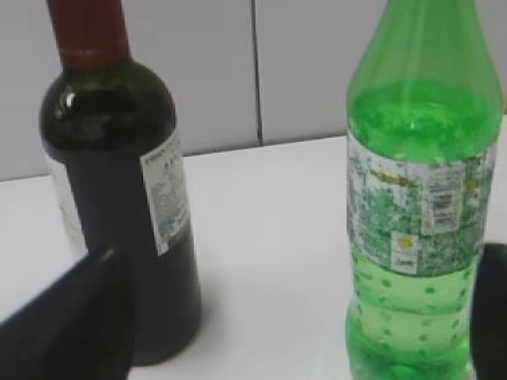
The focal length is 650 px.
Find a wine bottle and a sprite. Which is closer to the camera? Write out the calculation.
Wine bottle: pixel (110, 151), depth ≈ 27.0 cm
Sprite: pixel (423, 175), depth ≈ 23.6 cm
Depths: 23.6 < 27.0
Answer: sprite
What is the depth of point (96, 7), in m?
0.252
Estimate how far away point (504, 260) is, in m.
0.110
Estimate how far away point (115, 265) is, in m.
0.107
